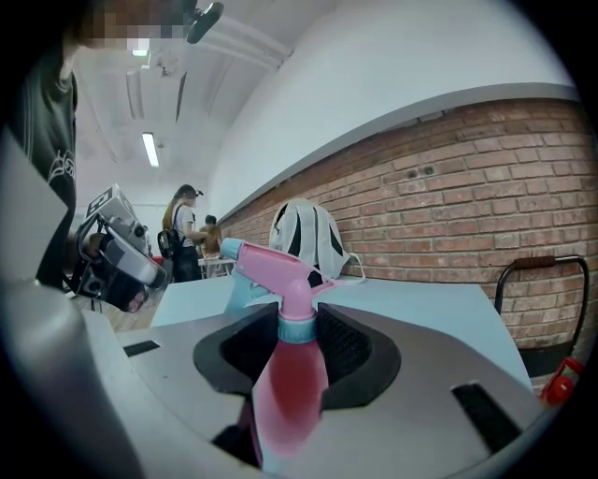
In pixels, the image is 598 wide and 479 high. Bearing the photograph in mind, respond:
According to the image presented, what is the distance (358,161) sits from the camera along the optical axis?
0.64 metres

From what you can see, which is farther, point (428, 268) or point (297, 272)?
point (428, 268)

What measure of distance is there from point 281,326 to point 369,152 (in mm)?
778

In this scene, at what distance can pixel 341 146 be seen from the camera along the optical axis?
0.64 metres

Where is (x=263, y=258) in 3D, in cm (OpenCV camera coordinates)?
(-2.6, 1.6, 10.0)

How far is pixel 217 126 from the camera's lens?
194.1 centimetres

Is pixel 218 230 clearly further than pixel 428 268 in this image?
Yes

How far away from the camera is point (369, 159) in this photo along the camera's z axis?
1.959 ft

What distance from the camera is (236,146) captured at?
1630 mm

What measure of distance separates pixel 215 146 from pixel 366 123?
10.551 ft

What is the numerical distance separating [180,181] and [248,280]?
464.3 centimetres

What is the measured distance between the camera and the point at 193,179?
3283mm

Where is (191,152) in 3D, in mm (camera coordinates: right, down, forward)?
(-2468, -1924, 2433)

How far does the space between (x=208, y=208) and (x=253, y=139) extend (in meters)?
2.82

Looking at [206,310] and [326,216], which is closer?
[206,310]

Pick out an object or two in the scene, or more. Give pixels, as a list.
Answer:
- bottle (285, 374)

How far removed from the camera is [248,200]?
1.44 m

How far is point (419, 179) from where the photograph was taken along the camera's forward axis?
447mm
